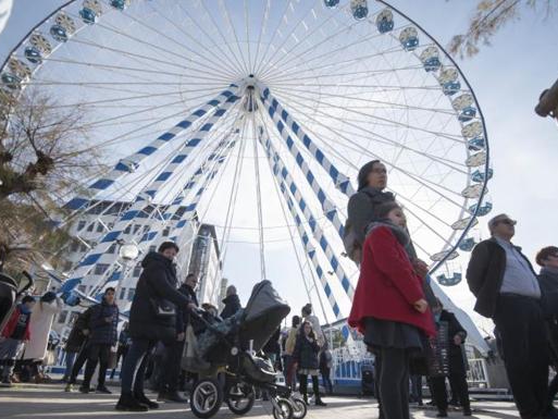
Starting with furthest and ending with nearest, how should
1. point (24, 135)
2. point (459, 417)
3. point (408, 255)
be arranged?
point (24, 135) → point (459, 417) → point (408, 255)

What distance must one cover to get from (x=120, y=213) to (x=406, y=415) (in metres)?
10.7

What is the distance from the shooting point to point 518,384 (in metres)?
2.80

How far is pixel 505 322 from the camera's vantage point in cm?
299

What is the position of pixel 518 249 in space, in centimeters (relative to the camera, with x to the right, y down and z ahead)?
(207, 35, 352)

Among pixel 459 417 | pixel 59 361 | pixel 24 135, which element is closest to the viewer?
pixel 459 417

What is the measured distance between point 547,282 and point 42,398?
539 centimetres

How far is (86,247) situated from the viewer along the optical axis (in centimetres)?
1203

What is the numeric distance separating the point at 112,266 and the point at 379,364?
33.2 ft

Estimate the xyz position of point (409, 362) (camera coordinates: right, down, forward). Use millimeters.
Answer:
(780, 917, 2427)

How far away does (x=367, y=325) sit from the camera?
2239 mm

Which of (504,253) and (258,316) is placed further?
(258,316)

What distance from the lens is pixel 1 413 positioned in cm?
297

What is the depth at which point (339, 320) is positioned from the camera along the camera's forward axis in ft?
35.3

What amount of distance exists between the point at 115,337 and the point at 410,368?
17.7 feet

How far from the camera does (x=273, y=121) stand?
11508 mm

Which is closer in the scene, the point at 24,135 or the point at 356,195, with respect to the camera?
the point at 356,195

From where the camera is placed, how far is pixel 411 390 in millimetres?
7964

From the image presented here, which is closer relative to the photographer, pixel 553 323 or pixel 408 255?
pixel 408 255

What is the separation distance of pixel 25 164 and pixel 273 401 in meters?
8.81

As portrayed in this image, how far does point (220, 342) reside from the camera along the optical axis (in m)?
3.81

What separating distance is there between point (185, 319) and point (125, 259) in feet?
17.1

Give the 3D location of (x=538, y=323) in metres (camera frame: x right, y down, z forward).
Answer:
(1.87, 0.82, 2.93)
